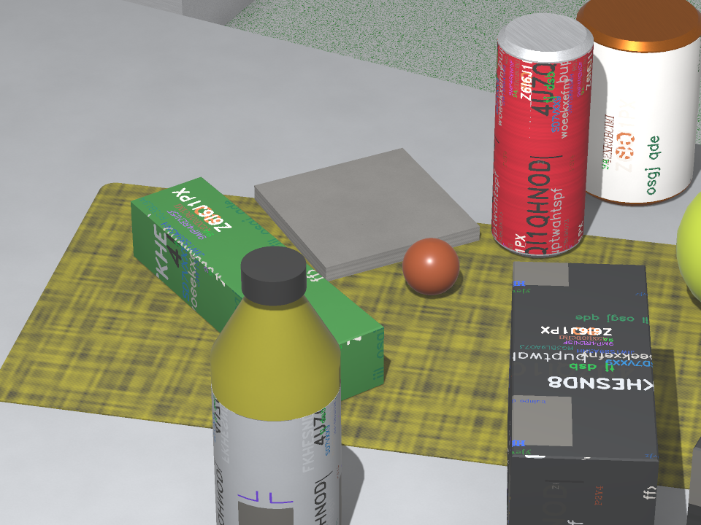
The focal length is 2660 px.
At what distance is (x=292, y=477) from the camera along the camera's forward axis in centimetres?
124.3

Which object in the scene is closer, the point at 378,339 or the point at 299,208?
the point at 378,339

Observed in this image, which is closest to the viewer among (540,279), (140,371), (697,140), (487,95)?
(540,279)

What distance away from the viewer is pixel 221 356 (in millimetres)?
1228

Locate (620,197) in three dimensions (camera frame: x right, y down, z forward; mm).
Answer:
(158, -38, 1558)

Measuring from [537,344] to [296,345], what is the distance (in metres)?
0.13

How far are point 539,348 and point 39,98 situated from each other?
0.51 m

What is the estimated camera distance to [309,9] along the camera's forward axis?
341.4cm

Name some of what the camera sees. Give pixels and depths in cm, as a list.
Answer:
- tile (364, 213): 153.9 cm

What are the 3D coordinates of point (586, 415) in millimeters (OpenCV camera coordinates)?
(110, 72, 1237)

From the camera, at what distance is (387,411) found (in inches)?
54.89

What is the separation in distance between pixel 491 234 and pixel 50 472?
323 mm

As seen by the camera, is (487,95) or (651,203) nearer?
(651,203)

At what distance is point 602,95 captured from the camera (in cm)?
152.8

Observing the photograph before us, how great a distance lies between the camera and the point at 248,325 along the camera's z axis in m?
1.22

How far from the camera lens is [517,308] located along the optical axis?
1311 mm

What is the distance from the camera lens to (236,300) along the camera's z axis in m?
1.42

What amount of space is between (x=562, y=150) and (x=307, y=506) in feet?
1.03
